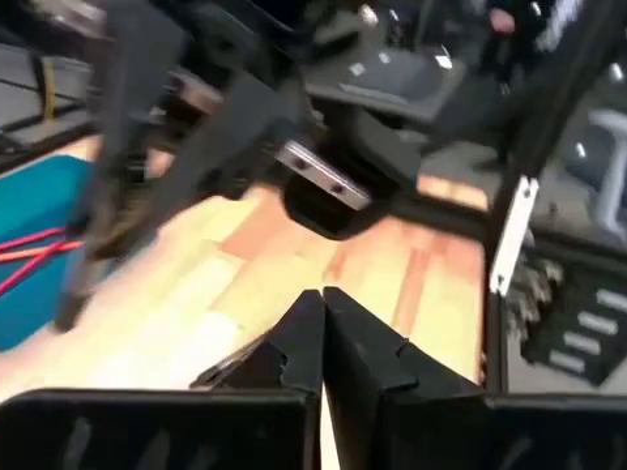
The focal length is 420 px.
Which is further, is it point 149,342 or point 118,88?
point 149,342

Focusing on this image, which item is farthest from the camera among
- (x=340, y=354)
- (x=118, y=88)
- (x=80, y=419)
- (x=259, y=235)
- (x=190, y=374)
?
(x=259, y=235)

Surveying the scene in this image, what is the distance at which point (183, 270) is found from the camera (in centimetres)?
50.3

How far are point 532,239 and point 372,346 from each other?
2.085ft

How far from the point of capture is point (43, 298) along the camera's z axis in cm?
38.9

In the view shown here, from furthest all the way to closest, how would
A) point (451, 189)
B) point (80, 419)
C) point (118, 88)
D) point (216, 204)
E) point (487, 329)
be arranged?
point (451, 189)
point (216, 204)
point (487, 329)
point (118, 88)
point (80, 419)

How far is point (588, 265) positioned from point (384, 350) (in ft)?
2.109

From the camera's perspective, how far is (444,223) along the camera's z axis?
655 millimetres

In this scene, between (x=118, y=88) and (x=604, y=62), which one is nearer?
(x=118, y=88)

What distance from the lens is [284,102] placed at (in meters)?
0.153

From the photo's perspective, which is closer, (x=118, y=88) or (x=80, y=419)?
(x=80, y=419)

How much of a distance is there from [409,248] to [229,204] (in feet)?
0.899

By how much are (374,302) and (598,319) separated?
1.155 feet

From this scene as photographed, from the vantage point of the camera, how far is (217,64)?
0.157m

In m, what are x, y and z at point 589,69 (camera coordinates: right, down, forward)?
(0.308, -0.185, 0.499)

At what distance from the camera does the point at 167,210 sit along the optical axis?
0.132m

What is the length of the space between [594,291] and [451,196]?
0.250 meters

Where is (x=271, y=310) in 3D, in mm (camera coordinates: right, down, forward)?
(-49, 84, 471)

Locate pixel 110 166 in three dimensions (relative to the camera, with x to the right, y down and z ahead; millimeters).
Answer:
(-62, -21, 123)

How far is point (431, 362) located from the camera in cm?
7.1

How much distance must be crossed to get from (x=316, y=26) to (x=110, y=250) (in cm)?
11.2

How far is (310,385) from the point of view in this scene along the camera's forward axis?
0.061m

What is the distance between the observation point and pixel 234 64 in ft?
0.513
